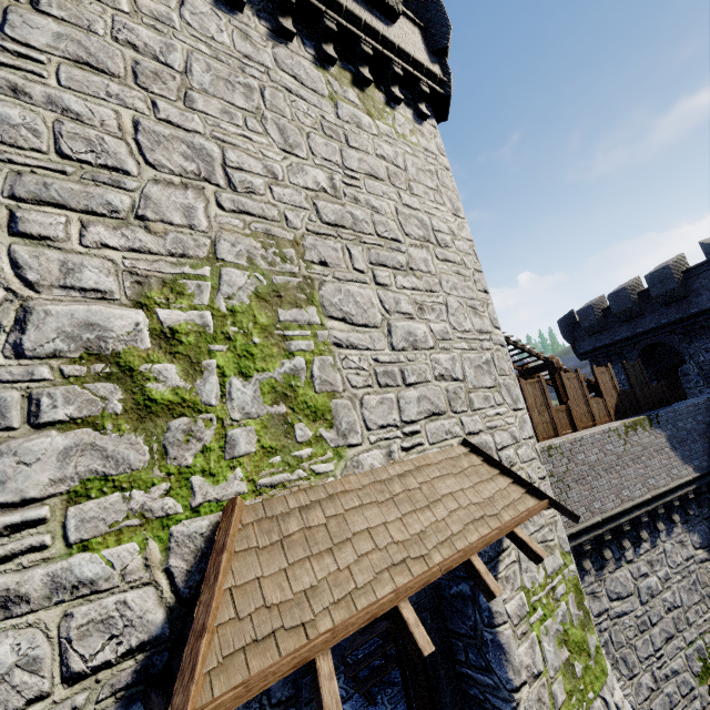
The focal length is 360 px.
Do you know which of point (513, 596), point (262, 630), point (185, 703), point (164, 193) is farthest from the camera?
point (513, 596)

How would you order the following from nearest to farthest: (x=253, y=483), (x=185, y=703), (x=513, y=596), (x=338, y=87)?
(x=185, y=703) → (x=253, y=483) → (x=513, y=596) → (x=338, y=87)

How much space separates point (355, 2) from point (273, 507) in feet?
35.0

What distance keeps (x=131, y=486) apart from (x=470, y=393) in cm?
576

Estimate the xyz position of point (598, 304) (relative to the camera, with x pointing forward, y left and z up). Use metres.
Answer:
(22.61, -15.51, 3.21)

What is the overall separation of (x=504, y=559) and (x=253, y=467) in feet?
15.8

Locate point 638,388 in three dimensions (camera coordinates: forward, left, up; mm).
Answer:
(14703, -11740, -1401)

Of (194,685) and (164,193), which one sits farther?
(164,193)

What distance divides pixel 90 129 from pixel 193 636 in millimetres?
5392

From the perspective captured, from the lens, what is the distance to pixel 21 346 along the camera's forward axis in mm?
3203

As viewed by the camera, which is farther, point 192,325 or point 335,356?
point 335,356

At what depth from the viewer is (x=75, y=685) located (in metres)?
2.78

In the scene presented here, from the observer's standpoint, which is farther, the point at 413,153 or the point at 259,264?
the point at 413,153

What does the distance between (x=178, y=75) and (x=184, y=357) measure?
4277 millimetres

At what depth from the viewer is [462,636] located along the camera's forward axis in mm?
5723

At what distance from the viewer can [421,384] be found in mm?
6234

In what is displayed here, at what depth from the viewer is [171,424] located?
12.2 feet

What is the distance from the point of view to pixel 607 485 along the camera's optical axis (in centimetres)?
1159

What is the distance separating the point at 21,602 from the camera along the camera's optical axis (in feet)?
9.00

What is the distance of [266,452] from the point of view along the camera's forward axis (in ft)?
13.9

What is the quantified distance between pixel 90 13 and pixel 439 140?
7.83m

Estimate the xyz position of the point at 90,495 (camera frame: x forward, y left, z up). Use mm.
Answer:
(3174, 2365, -1255)

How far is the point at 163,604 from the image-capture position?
128 inches
